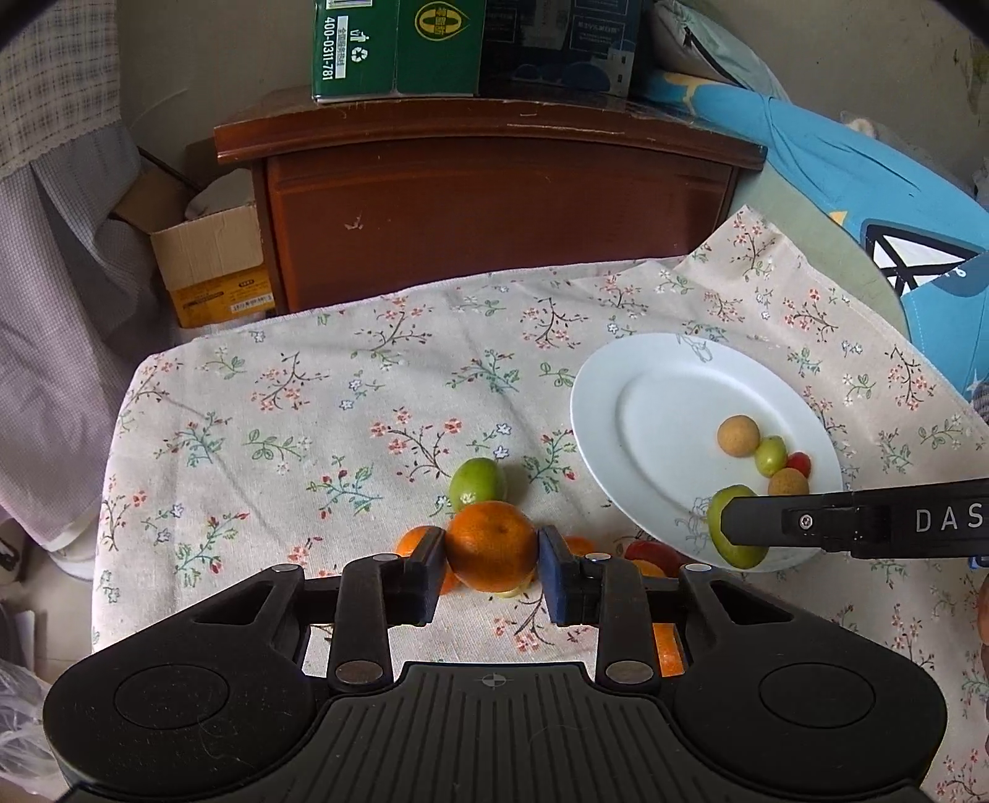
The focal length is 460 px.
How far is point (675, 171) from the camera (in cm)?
36.4
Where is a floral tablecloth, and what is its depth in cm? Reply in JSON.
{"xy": [322, 420], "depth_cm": 27.4}
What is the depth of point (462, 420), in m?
0.28
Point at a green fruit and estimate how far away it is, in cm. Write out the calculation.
Location: (474, 484)
Edge pixels: (447, 490), (503, 475)
Size in pixels = √((503 − 447)² + (490 − 475)²) = 58 px
True size ≈ 2.9 cm
Depth = focal length × true size ÷ size in pixels = 460 × 2.9 ÷ 58 = 23.0 cm
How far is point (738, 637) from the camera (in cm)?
6.3
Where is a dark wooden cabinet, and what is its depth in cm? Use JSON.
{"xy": [494, 204], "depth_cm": 34.5}
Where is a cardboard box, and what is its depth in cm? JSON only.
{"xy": [209, 265], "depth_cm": 39.6}
